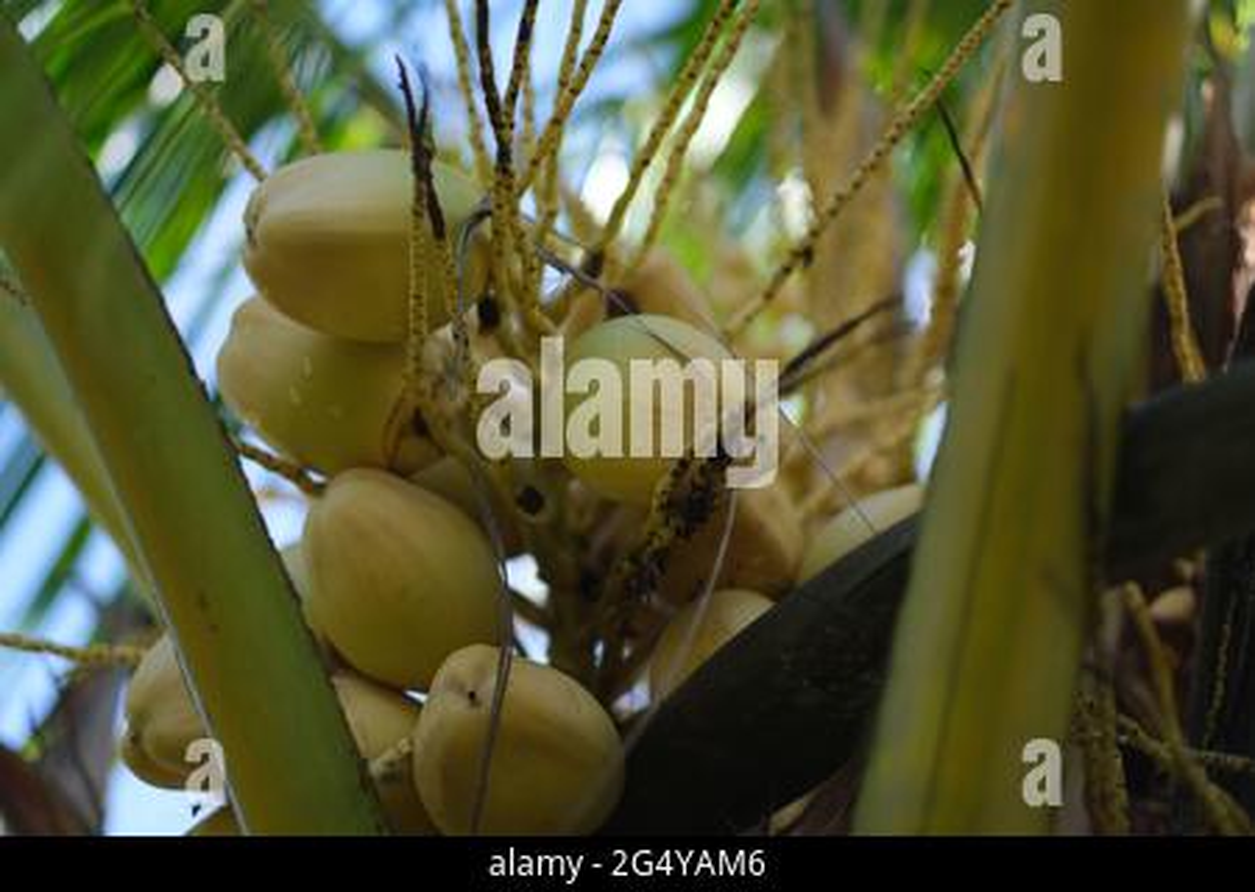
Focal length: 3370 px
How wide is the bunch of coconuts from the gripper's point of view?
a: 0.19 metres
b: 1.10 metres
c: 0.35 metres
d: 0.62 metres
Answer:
d
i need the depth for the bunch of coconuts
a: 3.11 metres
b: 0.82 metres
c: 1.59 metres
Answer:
a
